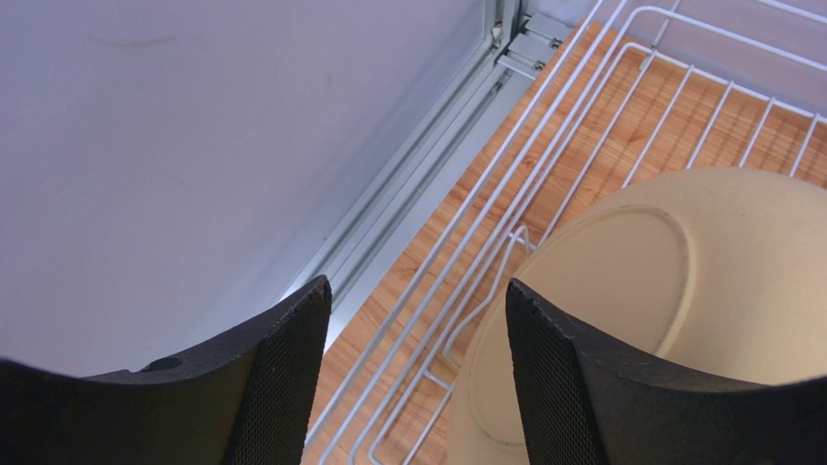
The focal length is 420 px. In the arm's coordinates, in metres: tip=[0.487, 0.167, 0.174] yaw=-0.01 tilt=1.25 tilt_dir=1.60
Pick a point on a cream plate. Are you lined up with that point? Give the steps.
Cream plate: at (680, 292)
Going straight down, the gripper lands at: (441, 344)
Gap right in the picture ≈ 0.076 m
Gap up in the picture ≈ -0.008 m (as if seen from straight overhead; perspective puts the point's pixel above the landing spot)
Picture right, in the arm's axes = (cos(yaw), sin(yaw)) = (cos(-0.01), sin(-0.01)) = (1.000, -0.010)
Picture up, in the arm's axes = (-sin(yaw), cos(yaw)) = (0.010, 1.000)
Move = gap right · picture right + gap up · picture up = 0.076 · (1.000, -0.010) + (-0.008) · (0.010, 1.000) = (0.076, -0.009) m
Target = tip + move = (0.487, 0.167) + (0.076, -0.009) = (0.563, 0.158) m
Distance to move = √(0.076² + (-0.009)²) = 0.077 m
Lined up (within 0.02 m)? 0.077 ≥ 0.02, so no
